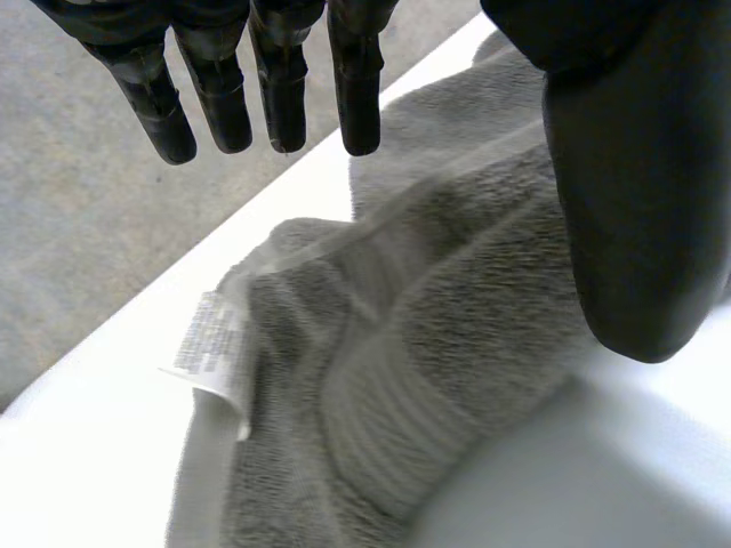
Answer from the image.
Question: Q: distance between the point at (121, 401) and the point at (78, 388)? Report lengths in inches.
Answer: 4in

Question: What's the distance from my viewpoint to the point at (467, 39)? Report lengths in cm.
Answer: 69cm

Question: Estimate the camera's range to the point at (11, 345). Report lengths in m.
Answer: 0.58m

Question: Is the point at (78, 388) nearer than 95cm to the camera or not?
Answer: Yes

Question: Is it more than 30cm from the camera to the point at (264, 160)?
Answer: Yes

